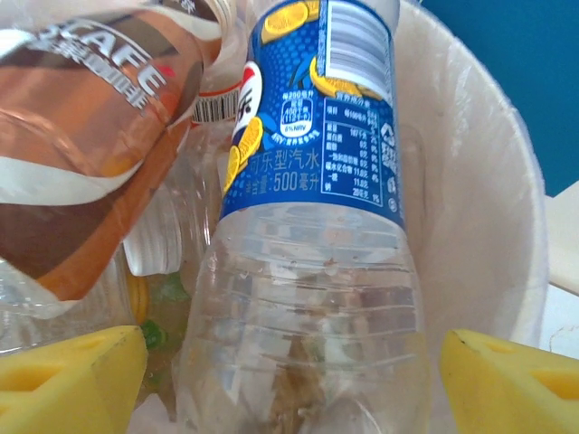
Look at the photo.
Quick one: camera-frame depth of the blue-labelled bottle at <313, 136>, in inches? Roughly 3.9 in from the viewpoint.
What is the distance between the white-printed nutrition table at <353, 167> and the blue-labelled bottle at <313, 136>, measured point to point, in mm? My estimate is 14 mm.
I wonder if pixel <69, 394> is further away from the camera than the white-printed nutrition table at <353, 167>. Nope.
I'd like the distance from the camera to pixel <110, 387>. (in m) The depth is 0.078 m.
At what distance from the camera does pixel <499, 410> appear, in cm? 6.9 cm, roughly.
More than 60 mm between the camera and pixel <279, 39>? Yep.
